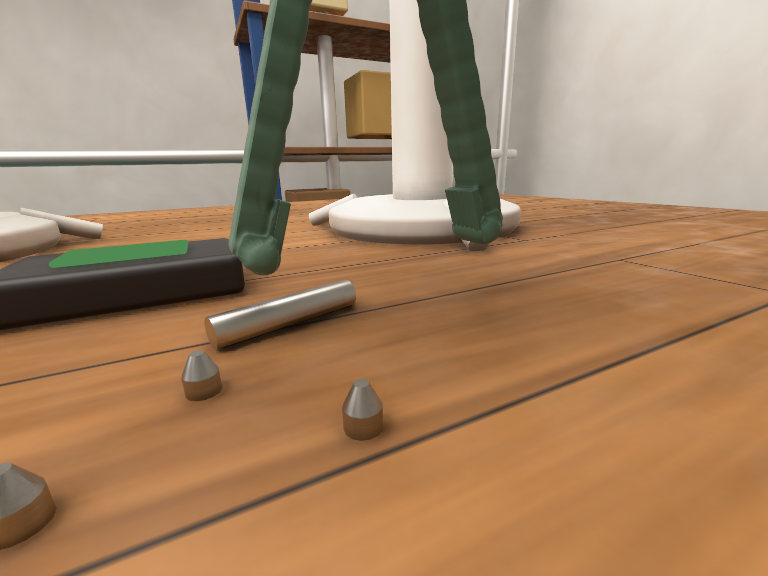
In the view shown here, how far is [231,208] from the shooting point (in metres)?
1.062

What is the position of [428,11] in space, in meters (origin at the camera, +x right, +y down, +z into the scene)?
(0.027, -0.168, 0.219)

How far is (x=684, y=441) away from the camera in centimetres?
13.2

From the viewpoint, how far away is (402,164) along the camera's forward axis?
0.566m

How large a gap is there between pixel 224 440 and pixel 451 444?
8.7cm

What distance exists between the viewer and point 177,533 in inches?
4.07

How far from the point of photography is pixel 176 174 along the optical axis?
2.378 metres

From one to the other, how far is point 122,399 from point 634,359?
252 mm

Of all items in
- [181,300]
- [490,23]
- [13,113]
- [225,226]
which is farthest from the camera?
[490,23]

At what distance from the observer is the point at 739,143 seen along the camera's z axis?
1.586m

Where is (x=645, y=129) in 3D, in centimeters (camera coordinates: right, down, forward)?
(138.1, -83.7, 190.6)

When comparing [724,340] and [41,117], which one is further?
[41,117]

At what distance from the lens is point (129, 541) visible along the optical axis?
0.333 feet

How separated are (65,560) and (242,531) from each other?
0.149 ft

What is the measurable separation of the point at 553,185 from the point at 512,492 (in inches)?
106.45

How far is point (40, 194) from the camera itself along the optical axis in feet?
6.927

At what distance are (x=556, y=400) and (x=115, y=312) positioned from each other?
0.303 meters

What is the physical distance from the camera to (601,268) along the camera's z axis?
0.353 m

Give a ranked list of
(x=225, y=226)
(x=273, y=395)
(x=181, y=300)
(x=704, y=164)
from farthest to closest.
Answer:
(x=704, y=164) > (x=225, y=226) > (x=181, y=300) > (x=273, y=395)

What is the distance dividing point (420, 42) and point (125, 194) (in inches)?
97.29

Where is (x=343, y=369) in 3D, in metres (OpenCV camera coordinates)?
(-0.021, 0.042, 0.186)

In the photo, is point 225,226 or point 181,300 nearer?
point 181,300
